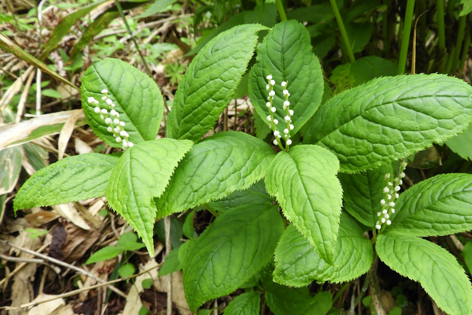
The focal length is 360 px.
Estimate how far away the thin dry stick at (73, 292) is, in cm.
44.3
